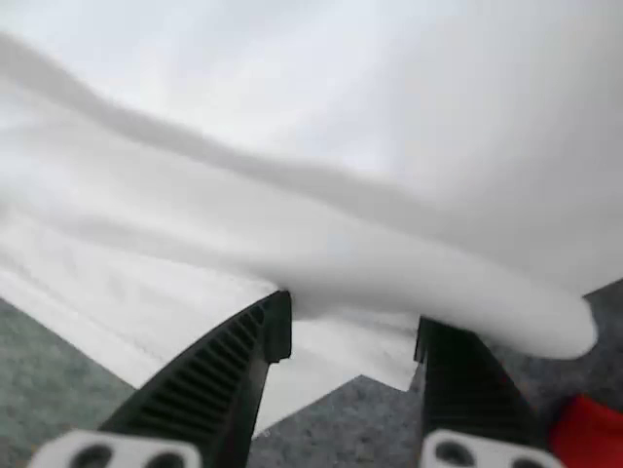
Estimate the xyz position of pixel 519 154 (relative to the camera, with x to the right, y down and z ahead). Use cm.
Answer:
(4.5, -1.8, 9.9)

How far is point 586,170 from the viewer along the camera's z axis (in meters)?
0.100

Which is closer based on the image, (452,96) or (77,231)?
(452,96)

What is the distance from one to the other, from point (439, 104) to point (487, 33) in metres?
0.016

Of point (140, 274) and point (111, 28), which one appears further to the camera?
point (140, 274)

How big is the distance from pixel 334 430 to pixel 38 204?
4.58 inches

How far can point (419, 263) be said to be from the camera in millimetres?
116

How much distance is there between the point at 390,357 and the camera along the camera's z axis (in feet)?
0.438

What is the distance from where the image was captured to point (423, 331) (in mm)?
116

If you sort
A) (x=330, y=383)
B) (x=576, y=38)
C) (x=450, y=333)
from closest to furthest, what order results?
(x=576, y=38), (x=450, y=333), (x=330, y=383)

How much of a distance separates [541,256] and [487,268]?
0.013 metres

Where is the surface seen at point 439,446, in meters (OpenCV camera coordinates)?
(0.020, 0.036, 0.075)

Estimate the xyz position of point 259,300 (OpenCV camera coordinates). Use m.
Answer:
(-0.017, 0.019, 0.124)

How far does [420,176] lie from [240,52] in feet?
0.161

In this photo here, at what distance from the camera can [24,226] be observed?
4.78 inches

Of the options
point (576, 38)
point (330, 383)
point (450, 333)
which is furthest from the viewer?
point (330, 383)

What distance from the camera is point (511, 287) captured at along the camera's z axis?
117 millimetres

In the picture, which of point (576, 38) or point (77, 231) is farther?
point (77, 231)

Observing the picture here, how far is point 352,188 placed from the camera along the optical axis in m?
0.107

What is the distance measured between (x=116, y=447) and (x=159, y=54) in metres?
0.077

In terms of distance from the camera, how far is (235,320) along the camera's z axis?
112 mm

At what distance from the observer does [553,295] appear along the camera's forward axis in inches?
4.59

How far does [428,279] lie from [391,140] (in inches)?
1.57
